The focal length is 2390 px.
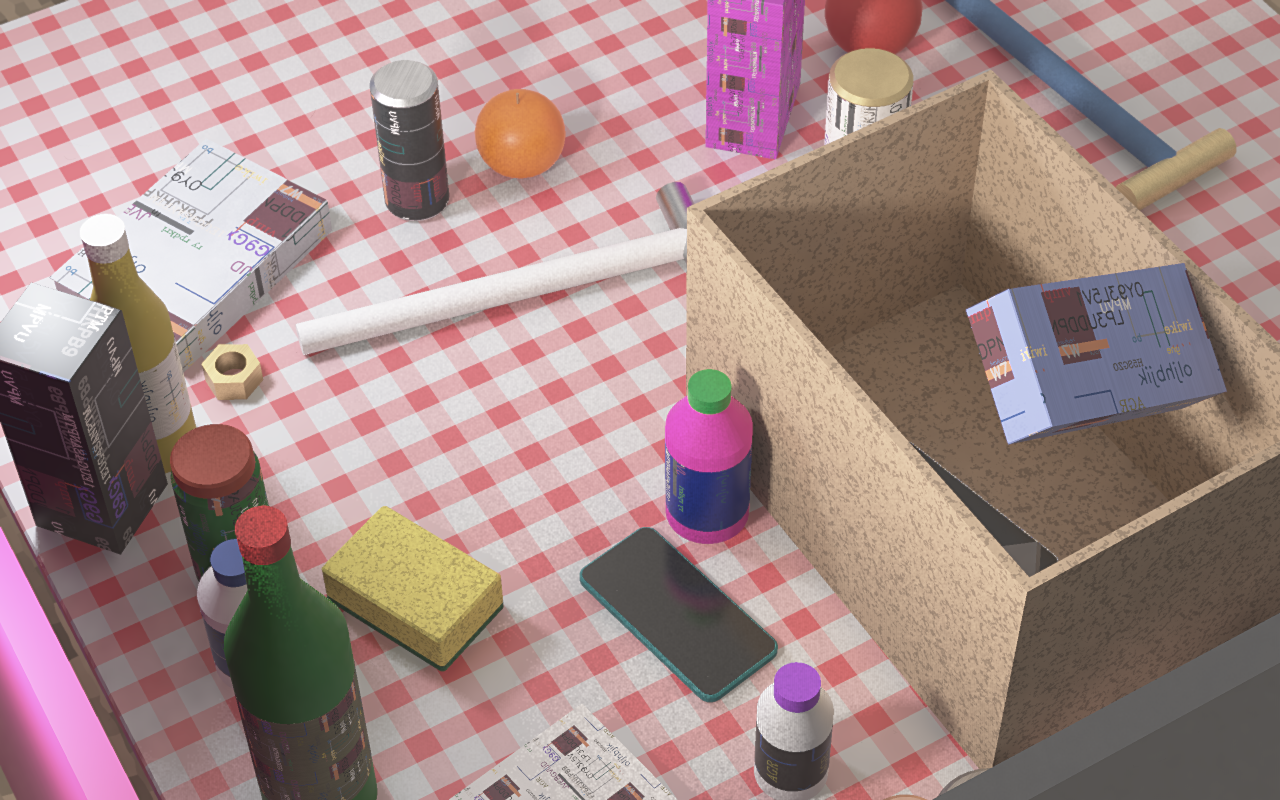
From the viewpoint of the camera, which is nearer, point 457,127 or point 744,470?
point 744,470

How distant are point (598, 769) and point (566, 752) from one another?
0.082ft

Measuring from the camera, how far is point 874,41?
2.01 meters

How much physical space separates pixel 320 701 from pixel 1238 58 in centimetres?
104.5

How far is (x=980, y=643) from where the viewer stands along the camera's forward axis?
4.985 ft

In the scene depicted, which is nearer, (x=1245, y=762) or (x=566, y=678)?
(x=1245, y=762)

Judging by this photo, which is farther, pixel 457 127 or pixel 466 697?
pixel 457 127

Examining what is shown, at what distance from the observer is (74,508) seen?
170.2cm

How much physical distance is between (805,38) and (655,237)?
29.4 cm

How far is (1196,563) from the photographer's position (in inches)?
60.67

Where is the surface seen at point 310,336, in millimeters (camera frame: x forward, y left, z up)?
(1830, 253, 49)

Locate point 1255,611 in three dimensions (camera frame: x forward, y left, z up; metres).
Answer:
(1.654, -0.427, -0.147)

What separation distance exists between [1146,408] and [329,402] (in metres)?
0.63

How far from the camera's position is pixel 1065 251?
1725 mm

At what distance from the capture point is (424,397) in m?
1.82

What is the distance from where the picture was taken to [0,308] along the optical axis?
1.88 m

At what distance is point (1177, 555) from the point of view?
1.52 m
